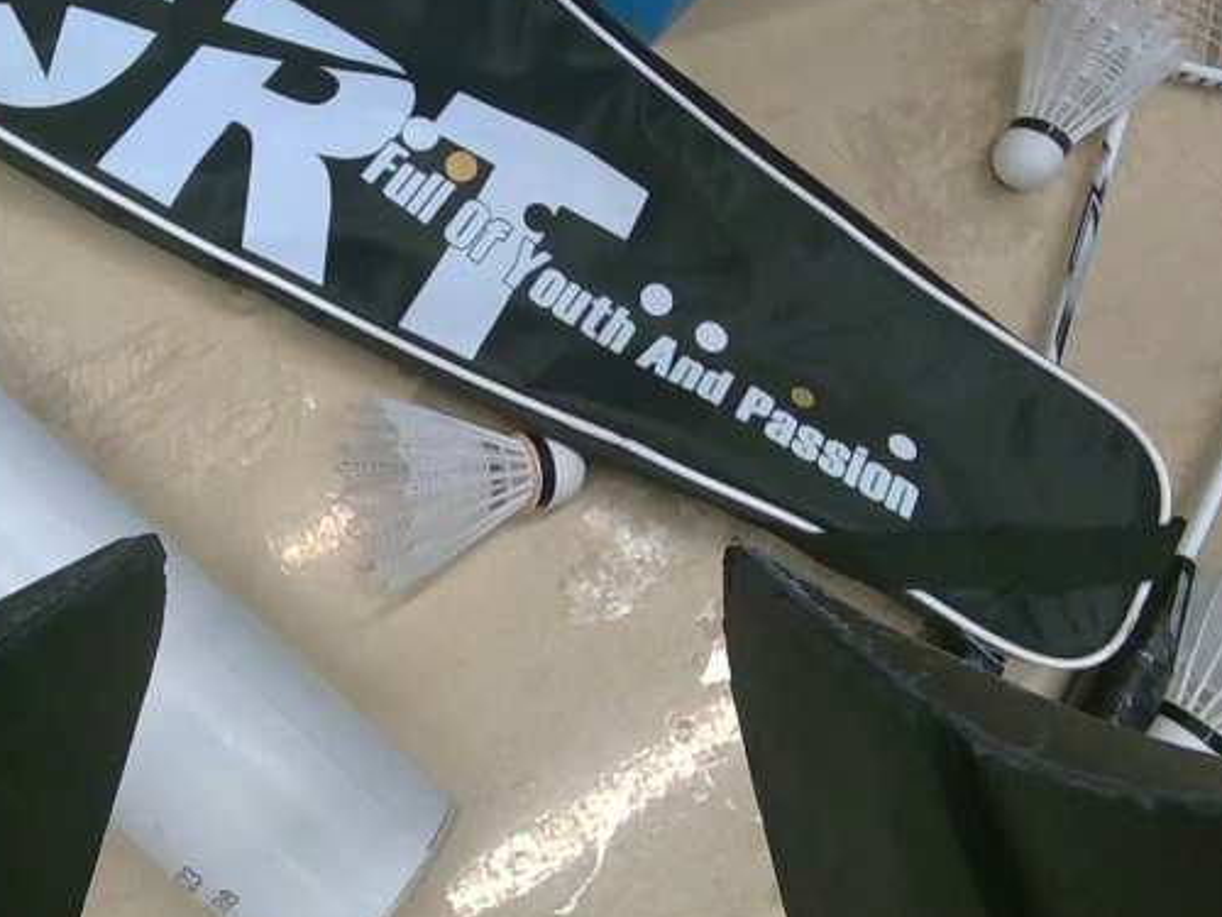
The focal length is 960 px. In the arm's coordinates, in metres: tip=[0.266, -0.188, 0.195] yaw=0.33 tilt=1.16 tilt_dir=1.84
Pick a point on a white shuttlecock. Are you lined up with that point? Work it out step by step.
White shuttlecock: at (436, 482)
Where the gripper would land if lowered vertically: (390, 642)
Error right in the image ≈ 0.009 m
Error up in the image ≈ 0.042 m
Image right, in the arm's axes = (cos(yaw), sin(yaw)) = (cos(0.33), sin(0.33)) = (0.946, 0.324)
Image up, in the arm's axes = (-sin(yaw), cos(yaw)) = (-0.324, 0.946)
Move = error right × image right + error up × image up = 0.009 × (0.946, 0.324) + 0.042 × (-0.324, 0.946) = (-0.005, 0.043) m
New position = tip + move = (0.266, -0.188) + (-0.005, 0.043) = (0.261, -0.145) m
Length of the move = √((-0.005)² + 0.043²) = 0.043 m
Lined up (within 0.02 m)? 0.043 ≥ 0.02, so no
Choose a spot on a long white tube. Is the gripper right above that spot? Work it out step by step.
Long white tube: at (267, 795)
Where the gripper would land if lowered vertically: (390, 642)
Error right in the image ≈ -0.033 m
Error up in the image ≈ -0.043 m
Image right, in the arm's axes = (cos(yaw), sin(yaw)) = (cos(0.33), sin(0.33)) = (0.946, 0.324)
Image up, in the arm's axes = (-sin(yaw), cos(yaw)) = (-0.324, 0.946)
Move = error right × image right + error up × image up = -0.033 × (0.946, 0.324) + (-0.043) × (-0.324, 0.946) = (-0.017, -0.051) m
New position = tip + move = (0.266, -0.188) + (-0.017, -0.051) = (0.249, -0.239) m
Length of the move = √((-0.017)² + (-0.051)²) = 0.054 m
Lined up (within 0.02 m)? 0.054 ≥ 0.02, so no
